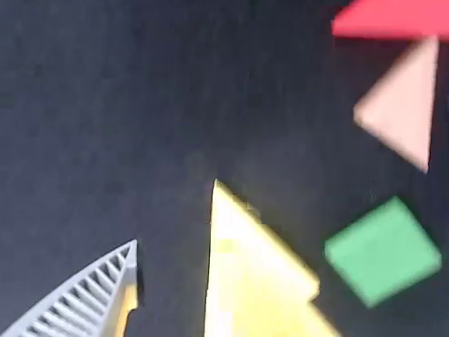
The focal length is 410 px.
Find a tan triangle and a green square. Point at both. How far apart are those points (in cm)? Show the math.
Tan triangle: pixel (404, 107), depth ~ 15.3 cm
Green square: pixel (381, 250), depth ~ 17.8 cm
Difference in the image plane ~ 5.6 cm
Depth difference = 17.8 - 15.3 = 2.5 cm
Straight-line distance = sqrt(difference in the image plane**2 + depth difference**2) = sqrt(5.6**2 + 2.5**2) = 6.1 cm
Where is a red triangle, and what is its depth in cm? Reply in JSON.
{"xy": [402, 8], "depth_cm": 13.8}
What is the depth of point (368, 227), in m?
0.174
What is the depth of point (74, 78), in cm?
14.6
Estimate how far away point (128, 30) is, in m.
0.140
